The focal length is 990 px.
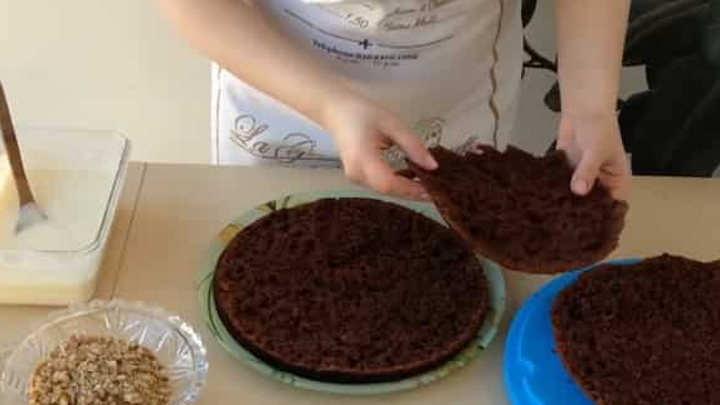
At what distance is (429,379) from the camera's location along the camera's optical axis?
2.86 feet

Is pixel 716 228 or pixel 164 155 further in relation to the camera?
pixel 164 155

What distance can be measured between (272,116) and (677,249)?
49cm

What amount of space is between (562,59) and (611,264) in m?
0.26

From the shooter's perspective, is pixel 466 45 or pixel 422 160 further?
pixel 466 45

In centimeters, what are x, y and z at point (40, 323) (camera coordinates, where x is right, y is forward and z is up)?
(-28, 88, -11)

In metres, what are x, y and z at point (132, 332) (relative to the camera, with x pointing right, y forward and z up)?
(-0.20, 0.89, -0.12)

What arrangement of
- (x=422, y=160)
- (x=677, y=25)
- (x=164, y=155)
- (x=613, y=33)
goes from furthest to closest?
(x=164, y=155) → (x=677, y=25) → (x=613, y=33) → (x=422, y=160)

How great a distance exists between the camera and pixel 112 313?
35.3 inches

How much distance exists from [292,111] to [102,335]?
397 millimetres

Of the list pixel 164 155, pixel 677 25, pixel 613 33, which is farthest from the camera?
pixel 164 155

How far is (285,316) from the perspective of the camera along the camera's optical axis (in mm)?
890

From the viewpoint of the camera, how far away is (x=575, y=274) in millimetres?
980

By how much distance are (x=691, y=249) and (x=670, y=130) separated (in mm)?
408

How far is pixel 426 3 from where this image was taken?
1097mm

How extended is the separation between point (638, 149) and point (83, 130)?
0.80m

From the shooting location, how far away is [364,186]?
3.34 feet

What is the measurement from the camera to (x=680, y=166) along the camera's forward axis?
143cm

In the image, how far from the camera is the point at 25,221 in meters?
0.97

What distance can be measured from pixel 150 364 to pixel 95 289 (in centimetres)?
14

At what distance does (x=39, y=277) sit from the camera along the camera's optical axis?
0.90m

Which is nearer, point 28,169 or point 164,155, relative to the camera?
point 28,169

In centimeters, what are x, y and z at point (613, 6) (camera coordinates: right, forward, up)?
(28, 109, 21)
